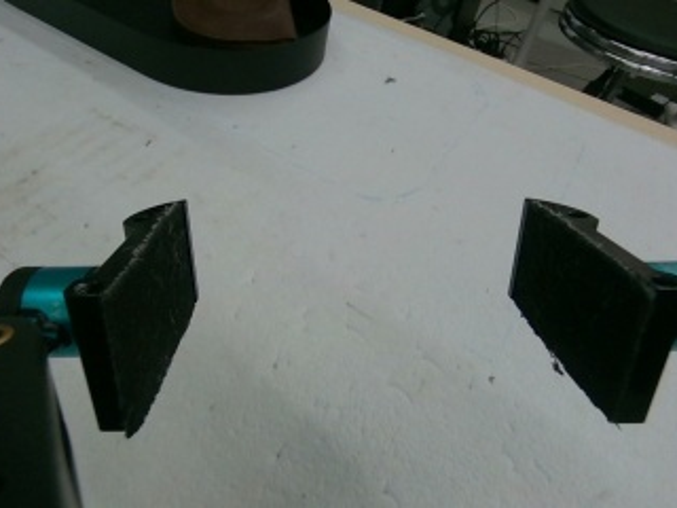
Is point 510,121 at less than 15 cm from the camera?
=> No.
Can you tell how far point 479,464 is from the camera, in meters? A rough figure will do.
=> Approximately 0.16 m.
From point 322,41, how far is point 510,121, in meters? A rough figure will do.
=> Approximately 0.14 m.
